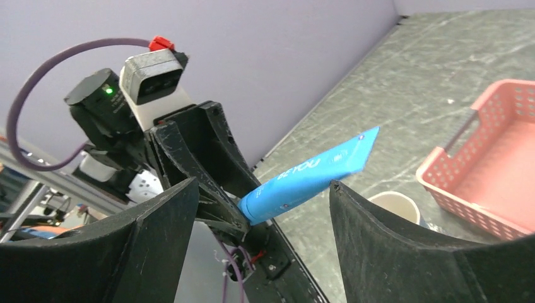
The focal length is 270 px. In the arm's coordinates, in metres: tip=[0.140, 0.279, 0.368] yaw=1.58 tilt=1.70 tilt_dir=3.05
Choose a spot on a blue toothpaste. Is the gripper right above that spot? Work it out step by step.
Blue toothpaste: pixel (303, 181)
Spot straight below the gripper: below the image
Offset right in the image ≈ 0.006 m
Offset up in the image ≈ 0.028 m
Image right, in the arm's axes = (cos(yaw), sin(yaw)) = (cos(1.58), sin(1.58)) = (-0.009, 1.000)
Image up, in the arm's axes = (-sin(yaw), cos(yaw)) = (-1.000, -0.009)
Move = offset right * image right + offset up * image up = 0.006 * (-0.009, 1.000) + 0.028 * (-1.000, -0.009) = (-0.028, 0.006) m
Goal = tip + move = (0.140, 0.279) + (-0.028, 0.006) = (0.112, 0.285) m
Length of the move = sqrt((-0.028)^2 + 0.006^2) = 0.029 m
Lined up (within 0.02 m)? 0.029 >= 0.02, so no
